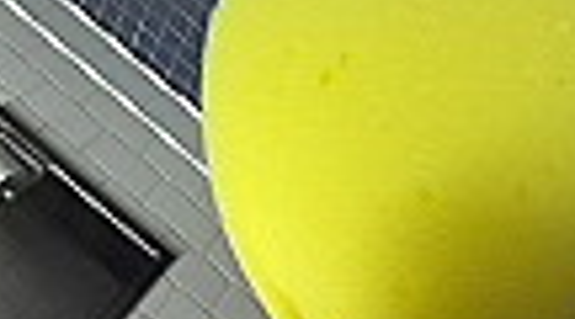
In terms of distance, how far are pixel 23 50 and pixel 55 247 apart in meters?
0.437

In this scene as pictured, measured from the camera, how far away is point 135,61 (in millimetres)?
1059

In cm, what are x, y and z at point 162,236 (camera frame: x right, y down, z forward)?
(-24.0, 14.8, 90.2)

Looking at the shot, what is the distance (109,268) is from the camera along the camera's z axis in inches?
33.03

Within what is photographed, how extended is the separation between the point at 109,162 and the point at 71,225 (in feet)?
0.475

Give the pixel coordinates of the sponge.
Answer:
(449, 124)

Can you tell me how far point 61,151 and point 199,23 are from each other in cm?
36.9

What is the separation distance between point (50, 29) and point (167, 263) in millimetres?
584

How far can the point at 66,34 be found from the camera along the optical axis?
3.348 ft

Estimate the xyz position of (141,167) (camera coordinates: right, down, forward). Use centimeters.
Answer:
(-29.8, 1.6, 94.8)

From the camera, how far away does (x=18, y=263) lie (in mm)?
788

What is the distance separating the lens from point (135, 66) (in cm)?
105.0

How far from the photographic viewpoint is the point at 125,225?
0.876 meters

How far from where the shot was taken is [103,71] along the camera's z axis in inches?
39.88

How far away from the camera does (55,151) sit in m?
0.898
